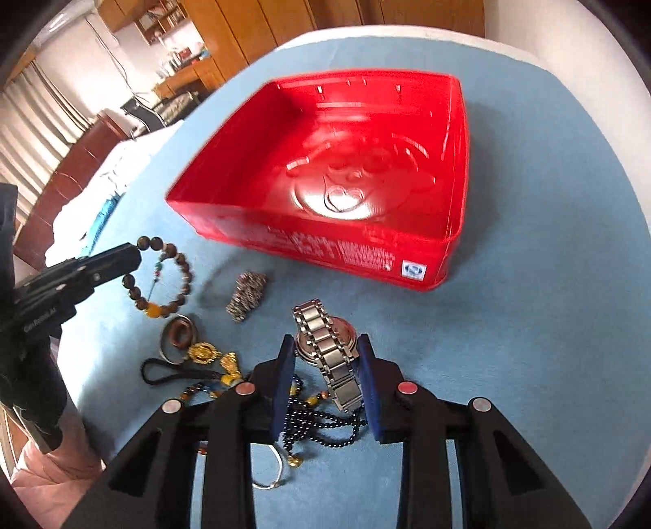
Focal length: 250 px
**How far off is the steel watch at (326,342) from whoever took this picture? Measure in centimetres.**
Roughly 10.4 cm from the viewpoint.

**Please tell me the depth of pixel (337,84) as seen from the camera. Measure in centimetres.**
Maybe 25.2 cm.

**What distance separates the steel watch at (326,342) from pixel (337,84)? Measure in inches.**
Straight line: 12.3 in.

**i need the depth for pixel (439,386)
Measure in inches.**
I'd estimate 5.7 in.

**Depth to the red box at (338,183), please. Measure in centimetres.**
Maybe 23.7 cm.

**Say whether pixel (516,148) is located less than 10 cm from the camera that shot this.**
no

